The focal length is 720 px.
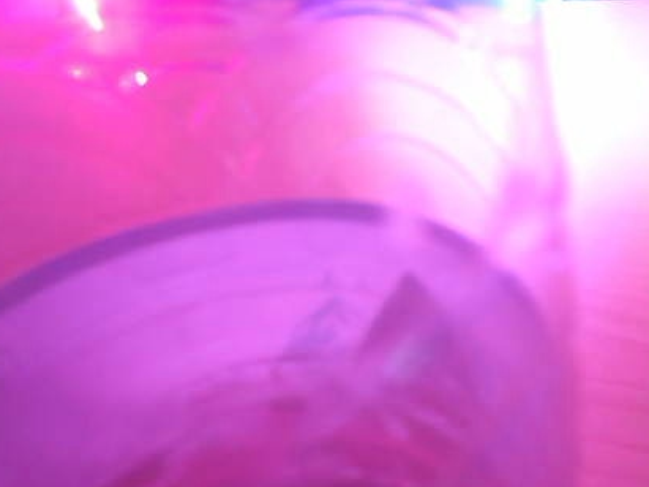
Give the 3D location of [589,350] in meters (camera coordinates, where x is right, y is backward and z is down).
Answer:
(0.088, -0.233, 0.036)

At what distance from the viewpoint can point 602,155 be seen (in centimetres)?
33.8

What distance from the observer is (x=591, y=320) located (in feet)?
0.803

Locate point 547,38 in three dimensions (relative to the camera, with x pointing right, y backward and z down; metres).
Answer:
(0.153, -0.482, -0.141)

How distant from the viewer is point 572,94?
403mm

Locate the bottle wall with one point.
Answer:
(273, 413)

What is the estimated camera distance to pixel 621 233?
282 mm

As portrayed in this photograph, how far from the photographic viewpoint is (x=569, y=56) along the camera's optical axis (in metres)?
0.454

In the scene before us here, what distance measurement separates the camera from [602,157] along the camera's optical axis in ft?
1.105

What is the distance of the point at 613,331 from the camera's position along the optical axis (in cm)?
23.8

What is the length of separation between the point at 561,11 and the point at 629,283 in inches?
13.44

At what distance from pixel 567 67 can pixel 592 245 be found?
0.656 feet

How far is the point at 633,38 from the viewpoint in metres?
0.454
